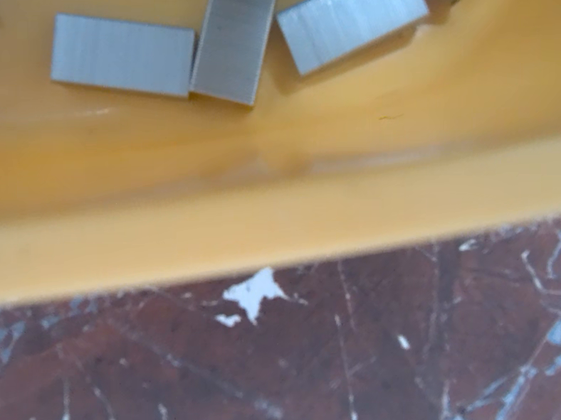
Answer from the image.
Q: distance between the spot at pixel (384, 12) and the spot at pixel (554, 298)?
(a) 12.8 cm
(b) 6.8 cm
(b) 6.8 cm
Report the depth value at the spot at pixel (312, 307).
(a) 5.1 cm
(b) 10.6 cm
(b) 10.6 cm
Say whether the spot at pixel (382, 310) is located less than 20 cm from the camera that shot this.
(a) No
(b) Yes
(b) Yes
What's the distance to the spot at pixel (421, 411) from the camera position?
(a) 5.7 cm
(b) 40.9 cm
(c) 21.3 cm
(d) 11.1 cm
(d) 11.1 cm
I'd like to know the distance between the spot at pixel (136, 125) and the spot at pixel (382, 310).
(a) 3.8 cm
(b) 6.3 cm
(b) 6.3 cm
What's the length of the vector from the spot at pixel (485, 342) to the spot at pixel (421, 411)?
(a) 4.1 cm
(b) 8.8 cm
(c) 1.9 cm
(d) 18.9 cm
(c) 1.9 cm
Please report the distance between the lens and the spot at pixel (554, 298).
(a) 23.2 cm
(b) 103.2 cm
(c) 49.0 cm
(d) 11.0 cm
(d) 11.0 cm
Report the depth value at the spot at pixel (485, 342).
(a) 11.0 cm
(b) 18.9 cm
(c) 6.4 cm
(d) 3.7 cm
(a) 11.0 cm
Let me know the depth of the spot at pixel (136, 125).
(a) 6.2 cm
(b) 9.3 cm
(b) 9.3 cm
